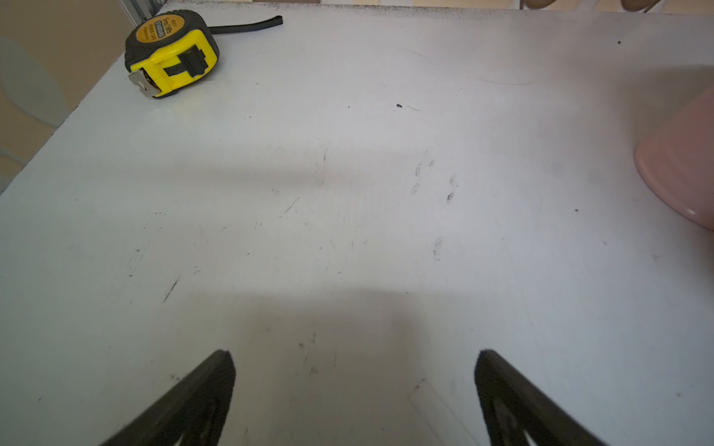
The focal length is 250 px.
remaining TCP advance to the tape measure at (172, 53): 18 cm
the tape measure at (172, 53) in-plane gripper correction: 15 cm to the left, 11 cm up
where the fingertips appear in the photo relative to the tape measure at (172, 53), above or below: below
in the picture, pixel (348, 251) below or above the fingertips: above
